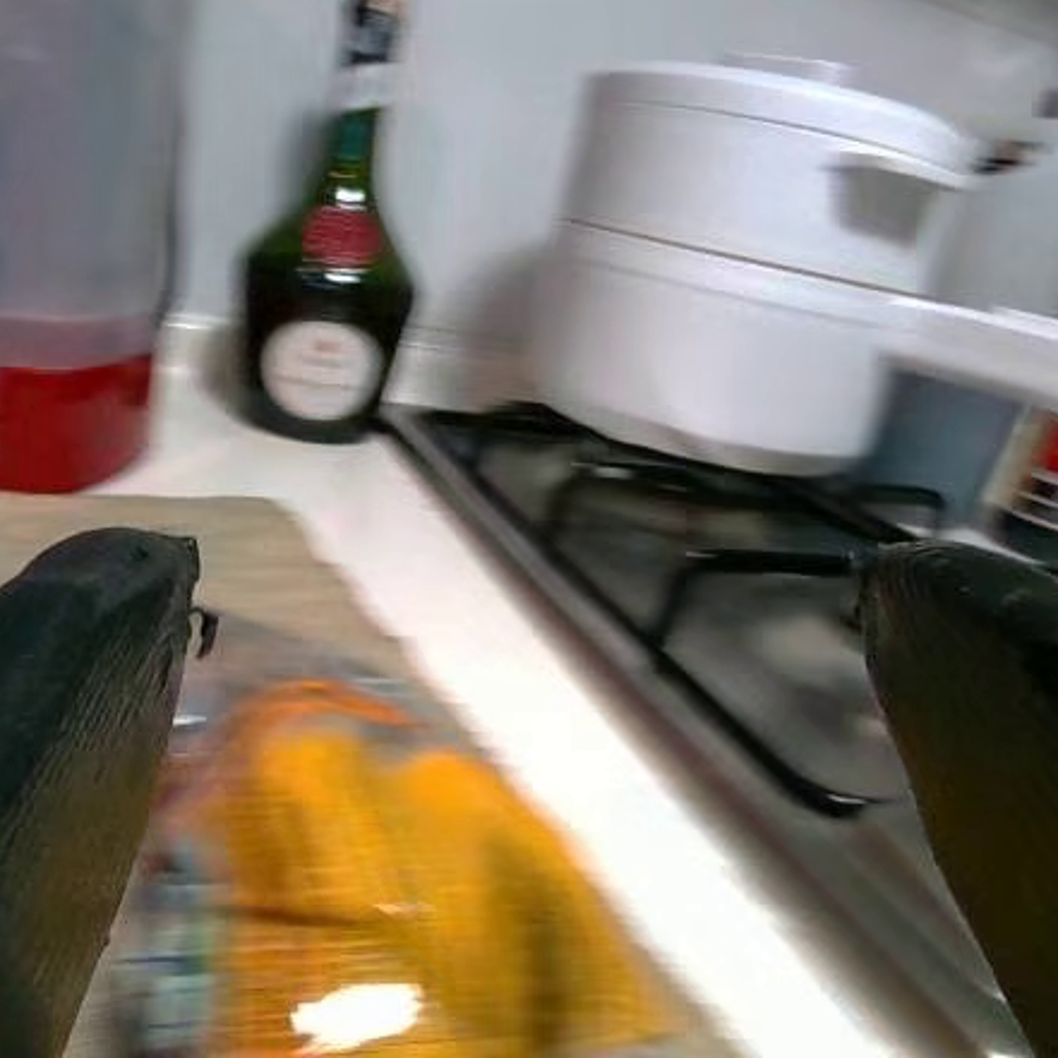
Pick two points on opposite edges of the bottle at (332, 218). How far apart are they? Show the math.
Physical size ≈ 20.8 cm
Endpoints: (320, 439), (343, 47)
Apparent size = √((343 − 320)² + (439 − 47)²) = 393 px
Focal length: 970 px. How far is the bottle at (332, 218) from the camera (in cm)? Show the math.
Distance from the camera = focal length × physical size / apparent size = 970 × 20.8 / 393 = 51.3 cm
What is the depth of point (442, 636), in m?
0.35
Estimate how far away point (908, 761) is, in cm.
9.2
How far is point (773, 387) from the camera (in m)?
0.44
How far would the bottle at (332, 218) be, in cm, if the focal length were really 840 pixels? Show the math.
Distance from the camera = focal length × physical size / apparent size = 840 × 20.8 / 393 = 44.5 cm
